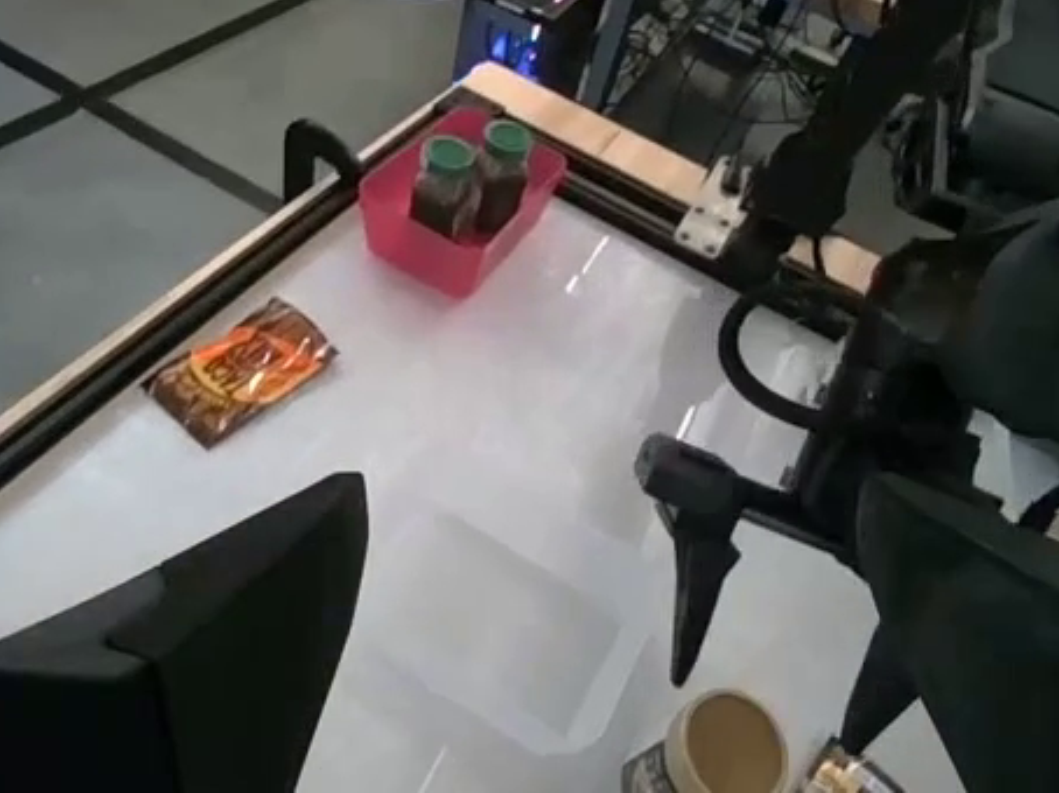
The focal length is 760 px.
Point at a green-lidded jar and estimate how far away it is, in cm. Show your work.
Location: (444, 190)
Endpoints: (437, 228), (459, 138)
Size in the image = √((459 - 437)² + (228 - 138)²) = 93 px
Actual size ≈ 7.9 cm
Distance = focal length × actual size / size in the image = 760 × 7.9 / 93 = 64.6 cm
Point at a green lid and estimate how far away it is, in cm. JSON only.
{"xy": [507, 136], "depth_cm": 66.8}
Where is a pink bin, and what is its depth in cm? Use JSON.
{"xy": [444, 264], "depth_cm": 66.2}
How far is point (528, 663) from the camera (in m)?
0.497
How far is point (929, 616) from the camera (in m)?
0.090
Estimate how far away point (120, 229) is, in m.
1.748
